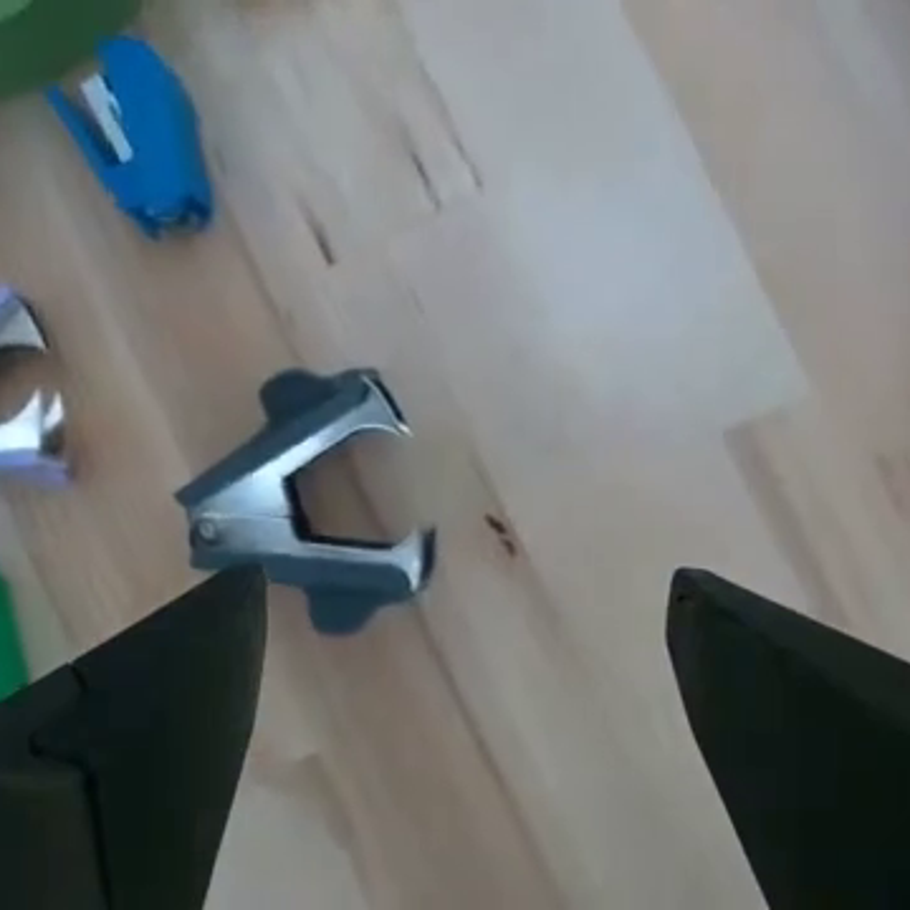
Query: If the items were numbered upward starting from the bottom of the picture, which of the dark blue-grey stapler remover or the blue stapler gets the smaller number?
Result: the dark blue-grey stapler remover
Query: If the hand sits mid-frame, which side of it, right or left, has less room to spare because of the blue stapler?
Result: left
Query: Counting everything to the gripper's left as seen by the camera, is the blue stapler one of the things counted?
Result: yes
